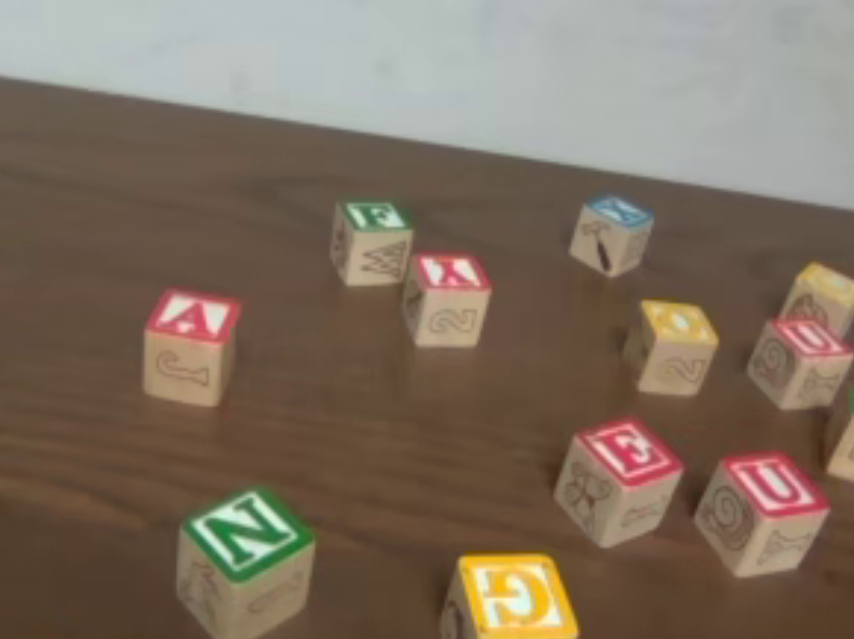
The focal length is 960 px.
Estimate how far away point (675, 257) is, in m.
0.547
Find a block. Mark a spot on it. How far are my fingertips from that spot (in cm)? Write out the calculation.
Where the fingertips would meet: pixel (416, 631), depth ≈ 9.5 cm
Block: pixel (507, 625), depth ≈ 26.6 cm
Forward = object depth - fingertip depth = 26.6 - 9.5 = 17.1 cm
Right of the fingertips ≈ 2.4 cm
Down from the fingertips ≈ 5.9 cm
Total distance = √(forward² + right² + down²) = √(17.1² + 2.4² + 5.9²) = 18.2 cm
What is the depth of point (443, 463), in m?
0.363
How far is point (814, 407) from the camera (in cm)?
43.9
